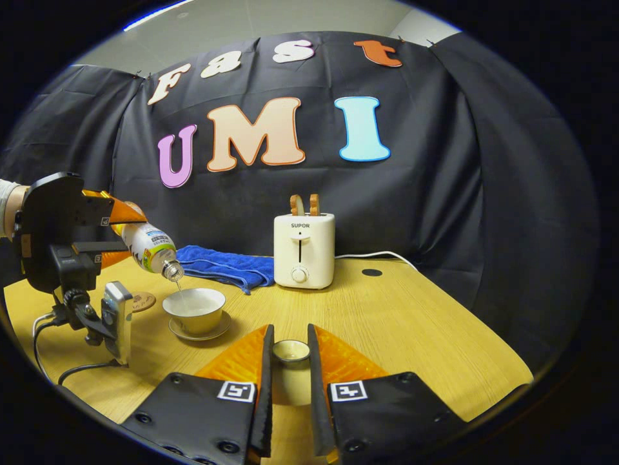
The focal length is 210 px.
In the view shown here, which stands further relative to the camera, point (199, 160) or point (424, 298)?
point (199, 160)

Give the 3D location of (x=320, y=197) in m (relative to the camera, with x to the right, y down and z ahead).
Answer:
(0.037, -0.134, 0.694)

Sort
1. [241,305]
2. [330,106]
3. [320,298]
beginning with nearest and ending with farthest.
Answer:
[241,305] < [320,298] < [330,106]

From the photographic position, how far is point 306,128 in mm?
660

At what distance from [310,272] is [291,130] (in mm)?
579

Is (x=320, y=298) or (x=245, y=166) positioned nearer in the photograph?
(x=320, y=298)

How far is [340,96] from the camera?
2.036 ft

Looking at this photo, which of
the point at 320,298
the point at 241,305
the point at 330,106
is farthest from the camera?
the point at 330,106

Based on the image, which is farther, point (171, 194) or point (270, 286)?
point (171, 194)

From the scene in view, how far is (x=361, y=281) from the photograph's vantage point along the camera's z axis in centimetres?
47.4

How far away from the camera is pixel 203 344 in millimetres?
207

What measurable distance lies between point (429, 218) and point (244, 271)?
574 mm

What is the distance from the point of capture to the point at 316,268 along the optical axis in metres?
0.414

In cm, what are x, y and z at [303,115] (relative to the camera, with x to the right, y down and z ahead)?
(-1.3, -49.6, 65.2)

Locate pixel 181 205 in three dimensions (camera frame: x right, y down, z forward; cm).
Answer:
(-56.8, -14.5, 78.3)

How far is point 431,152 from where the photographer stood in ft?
1.767

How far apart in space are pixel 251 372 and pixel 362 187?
64.2 centimetres

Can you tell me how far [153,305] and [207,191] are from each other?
0.600 m

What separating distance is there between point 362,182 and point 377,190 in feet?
0.193

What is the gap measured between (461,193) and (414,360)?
2.005 feet

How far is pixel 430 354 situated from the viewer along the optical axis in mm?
183

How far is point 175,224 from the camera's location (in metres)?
0.803

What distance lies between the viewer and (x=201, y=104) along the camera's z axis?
68.6 cm
